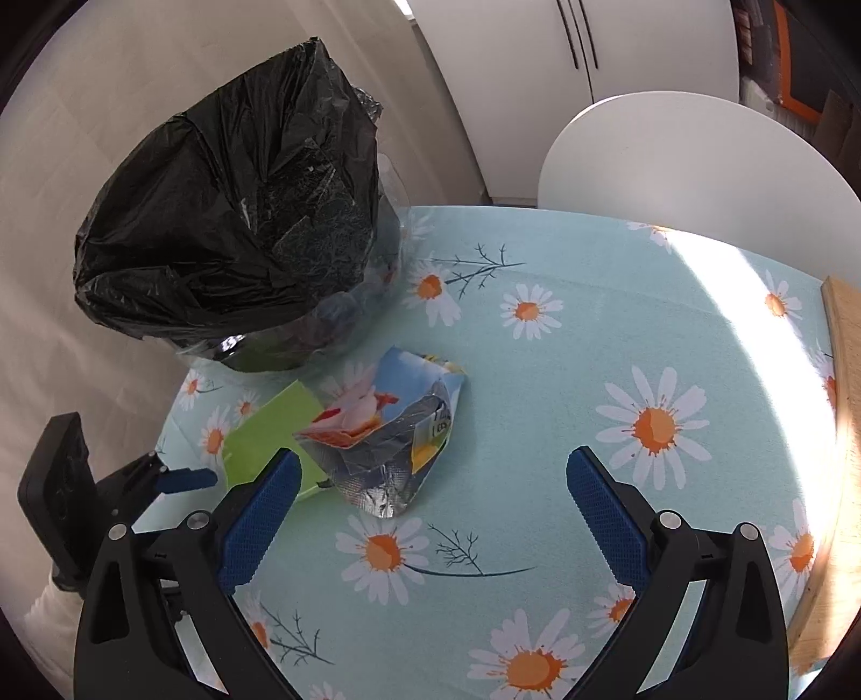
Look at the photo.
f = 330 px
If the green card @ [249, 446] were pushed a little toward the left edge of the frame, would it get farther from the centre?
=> yes
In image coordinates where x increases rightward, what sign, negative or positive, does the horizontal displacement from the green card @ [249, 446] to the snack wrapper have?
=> positive
